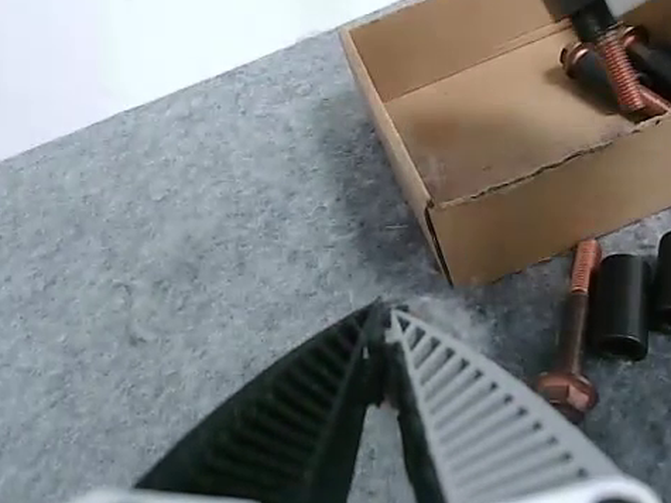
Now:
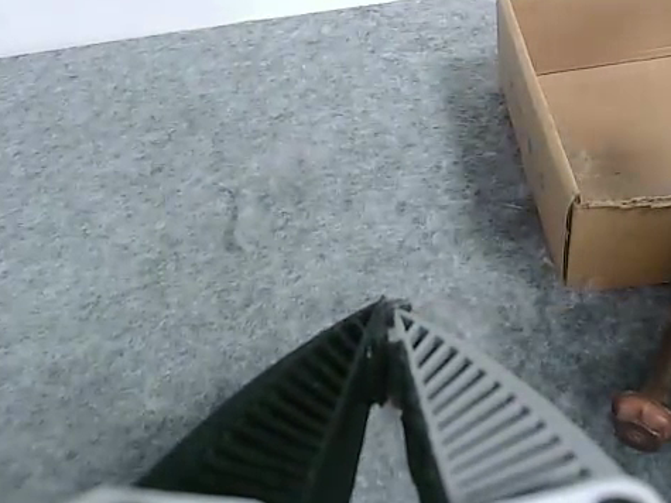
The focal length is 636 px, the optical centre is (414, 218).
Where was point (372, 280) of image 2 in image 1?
[275, 336]
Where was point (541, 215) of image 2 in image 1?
[421, 228]
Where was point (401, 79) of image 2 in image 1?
[275, 132]
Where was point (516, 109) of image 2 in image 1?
[378, 135]
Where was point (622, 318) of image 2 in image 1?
[512, 306]
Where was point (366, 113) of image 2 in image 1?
[246, 173]
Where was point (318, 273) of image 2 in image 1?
[222, 343]
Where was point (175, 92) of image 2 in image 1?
[57, 201]
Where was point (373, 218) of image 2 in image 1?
[268, 274]
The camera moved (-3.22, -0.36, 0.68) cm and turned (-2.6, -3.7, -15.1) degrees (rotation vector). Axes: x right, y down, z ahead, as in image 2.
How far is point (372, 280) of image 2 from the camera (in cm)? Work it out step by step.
In image 1: (275, 336)
Lens distortion: small
Without the rotation = (275, 336) rotated by (2.6, 3.7, 15.1) degrees = (296, 271)
Parallax in x = 296 - 372 = -76 px
Pixels from centre = 296 - 414 = -118 px
Depth = (focal length * move right - pixels from centre * move ahead) / parallax = (636 * (-3.22) - (-118) * 0.68) / (-76) = (-2047.92 - (-80.24)) / (-76) = -1967.68 / (-76) = 25.9 cm
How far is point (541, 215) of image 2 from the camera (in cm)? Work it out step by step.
In image 1: (421, 228)
Lens distortion: small
Without the rotation = (421, 228) rotated by (2.6, 3.7, 15.1) degrees = (463, 206)
Parallax in x = 463 - 541 = -78 px
Pixels from centre = 463 - 414 = 49 px
Depth = (focal length * move right - pixels from centre * move ahead) / parallax = (636 * (-3.22) - 49 * 0.68) / (-78) = (-2047.92 - 33.32) / (-78) = -2081.24 / (-78) = 26.7 cm
